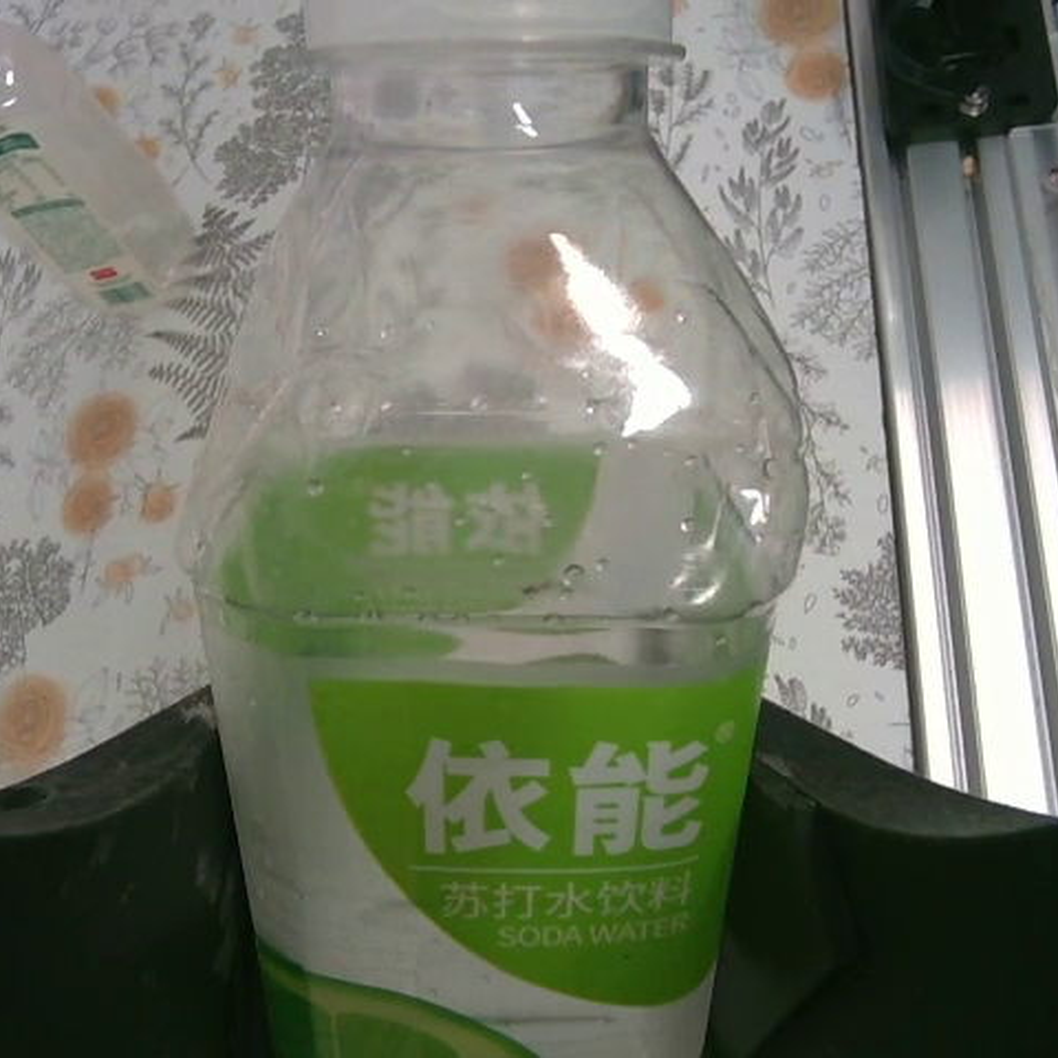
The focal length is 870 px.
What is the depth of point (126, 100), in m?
0.510
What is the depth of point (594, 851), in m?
0.076
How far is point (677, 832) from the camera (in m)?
0.076
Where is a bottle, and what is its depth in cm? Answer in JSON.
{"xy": [9, 122], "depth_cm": 34.3}
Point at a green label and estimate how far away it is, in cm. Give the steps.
Location: (554, 821)
Endpoints: (369, 846), (734, 835)
Size in the image = sqrt((734 - 369)^2 + (846 - 835)^2) = 365 px
True size ≈ 3.4 cm
Distance from the camera = focal length * true size / size in the image = 870 * 3.4 / 365 = 8.1 cm
